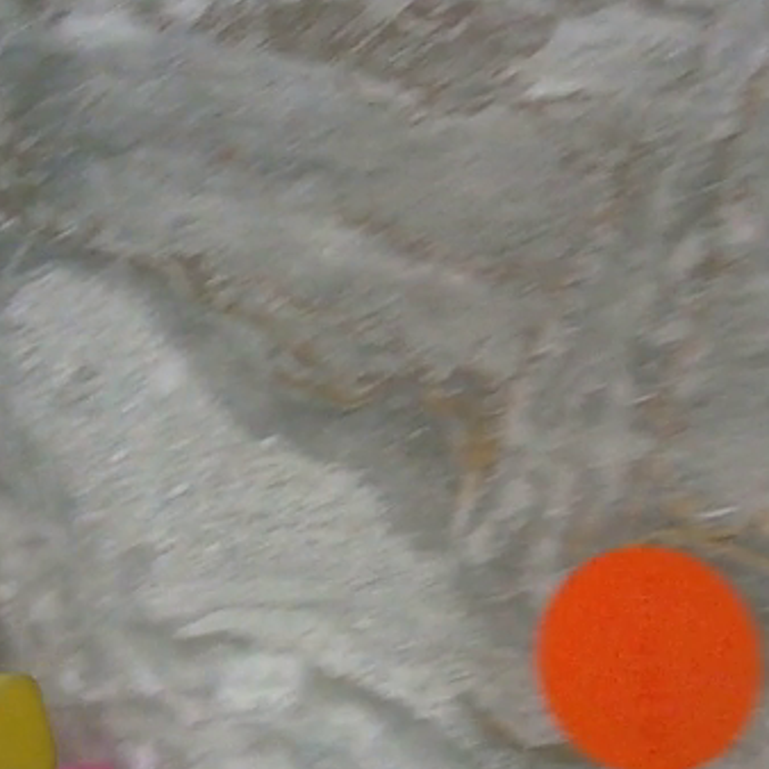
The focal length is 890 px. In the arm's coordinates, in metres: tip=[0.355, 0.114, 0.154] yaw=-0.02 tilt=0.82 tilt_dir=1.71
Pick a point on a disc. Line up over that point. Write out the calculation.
Disc: at (651, 660)
Spot straight below the gripper: (578, 713)
Gap right in the image ≈ 0.017 m
Gap up in the image ≈ 0.010 m
Image right, in the arm's axes = (cos(yaw), sin(yaw)) = (cos(-0.02), sin(-0.02)) = (1.000, -0.020)
Image up, in the arm's axes = (-sin(yaw), cos(yaw)) = (0.020, 1.000)
Move = gap right × image right + gap up × image up = 0.017 × (1.000, -0.020) + 0.010 × (0.020, 1.000) = (0.017, 0.010) m
New position = tip + move = (0.355, 0.114) + (0.017, 0.010) = (0.372, 0.124) m
Length of the move = √(0.017² + 0.010²) = 0.01972 m
Already lined up (within 0.02 m)? 0.01972 < 0.02, so yes
